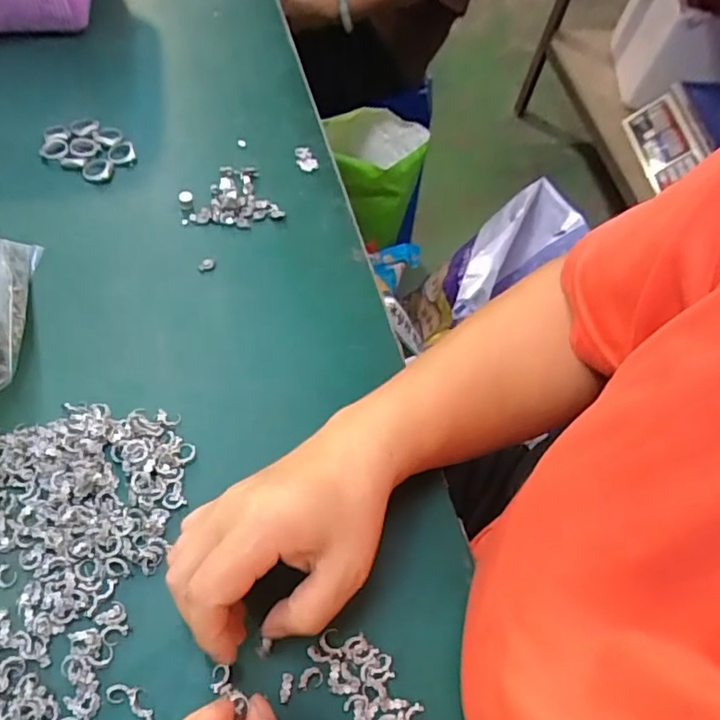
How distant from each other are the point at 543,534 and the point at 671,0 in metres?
1.332

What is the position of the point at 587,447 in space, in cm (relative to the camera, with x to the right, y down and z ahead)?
(9.1, 3.9, 25.2)

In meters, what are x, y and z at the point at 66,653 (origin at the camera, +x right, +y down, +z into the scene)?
(-0.148, 0.148, 0.253)

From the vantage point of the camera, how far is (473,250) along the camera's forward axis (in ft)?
2.728

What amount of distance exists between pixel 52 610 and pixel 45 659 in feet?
0.081

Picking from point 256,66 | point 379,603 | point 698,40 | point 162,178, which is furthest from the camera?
point 698,40

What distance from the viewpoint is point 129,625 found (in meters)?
0.268

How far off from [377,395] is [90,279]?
9.32 inches

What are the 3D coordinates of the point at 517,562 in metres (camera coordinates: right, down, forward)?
(0.070, 0.094, 0.263)

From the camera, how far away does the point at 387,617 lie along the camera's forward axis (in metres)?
0.294

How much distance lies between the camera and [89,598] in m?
0.272

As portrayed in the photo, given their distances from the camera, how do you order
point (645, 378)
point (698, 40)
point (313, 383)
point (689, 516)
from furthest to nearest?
point (698, 40) > point (313, 383) > point (645, 378) > point (689, 516)

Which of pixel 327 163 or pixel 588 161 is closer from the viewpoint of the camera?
pixel 327 163

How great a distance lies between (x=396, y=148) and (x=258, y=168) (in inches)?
10.64

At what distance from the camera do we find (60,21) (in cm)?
55.7

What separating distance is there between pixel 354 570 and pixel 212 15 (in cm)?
52.9

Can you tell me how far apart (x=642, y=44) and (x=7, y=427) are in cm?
140.5

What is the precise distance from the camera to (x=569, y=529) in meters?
0.240

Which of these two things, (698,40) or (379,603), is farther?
(698,40)

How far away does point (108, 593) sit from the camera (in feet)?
0.905

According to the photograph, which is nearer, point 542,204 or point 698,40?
point 542,204

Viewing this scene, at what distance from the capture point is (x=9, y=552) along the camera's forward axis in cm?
28.0

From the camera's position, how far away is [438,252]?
56.93 inches
